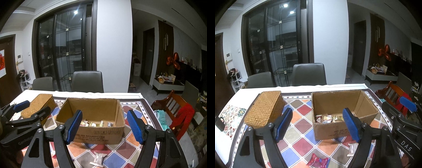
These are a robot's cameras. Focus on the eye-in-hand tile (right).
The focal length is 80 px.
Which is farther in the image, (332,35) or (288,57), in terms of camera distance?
(288,57)

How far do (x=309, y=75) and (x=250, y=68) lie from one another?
5.175ft

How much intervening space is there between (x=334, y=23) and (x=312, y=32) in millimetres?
403

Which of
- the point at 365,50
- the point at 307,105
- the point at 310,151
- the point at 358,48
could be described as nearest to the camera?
the point at 310,151

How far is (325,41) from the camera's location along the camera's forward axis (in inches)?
43.89

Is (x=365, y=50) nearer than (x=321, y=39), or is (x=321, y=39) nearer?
(x=321, y=39)

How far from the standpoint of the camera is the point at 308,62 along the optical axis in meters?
1.349

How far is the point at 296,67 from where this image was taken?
2.883 ft

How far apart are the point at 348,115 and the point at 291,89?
1.919 ft

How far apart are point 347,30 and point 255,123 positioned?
1.550m

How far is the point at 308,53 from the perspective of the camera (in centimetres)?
127.5

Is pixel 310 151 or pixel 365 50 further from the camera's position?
pixel 365 50

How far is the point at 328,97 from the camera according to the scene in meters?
0.334

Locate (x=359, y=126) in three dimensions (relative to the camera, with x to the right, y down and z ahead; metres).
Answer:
(0.048, 0.044, 0.074)

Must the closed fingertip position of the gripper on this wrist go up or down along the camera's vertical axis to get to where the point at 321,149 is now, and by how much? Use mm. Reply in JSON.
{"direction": "down", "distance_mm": 212}

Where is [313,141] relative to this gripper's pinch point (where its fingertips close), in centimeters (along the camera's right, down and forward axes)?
(-1.5, 19.1, 14.8)

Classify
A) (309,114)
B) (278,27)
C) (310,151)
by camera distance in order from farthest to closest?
(278,27)
(309,114)
(310,151)

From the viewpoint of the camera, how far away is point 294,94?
0.564m

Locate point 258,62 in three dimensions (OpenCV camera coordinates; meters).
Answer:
(-1.318, -0.569, 1.359)

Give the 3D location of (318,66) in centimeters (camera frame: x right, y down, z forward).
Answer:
(1.5, -24.4, 88.1)

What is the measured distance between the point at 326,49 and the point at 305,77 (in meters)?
0.643

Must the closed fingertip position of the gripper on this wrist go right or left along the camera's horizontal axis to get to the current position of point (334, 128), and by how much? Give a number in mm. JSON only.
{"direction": "right", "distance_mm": 53}

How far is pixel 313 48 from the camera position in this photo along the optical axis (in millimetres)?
1168

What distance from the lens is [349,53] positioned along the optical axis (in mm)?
3097

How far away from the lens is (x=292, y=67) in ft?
4.768

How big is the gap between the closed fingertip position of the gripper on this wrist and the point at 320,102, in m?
0.218

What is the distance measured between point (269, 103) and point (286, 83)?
1.381 metres
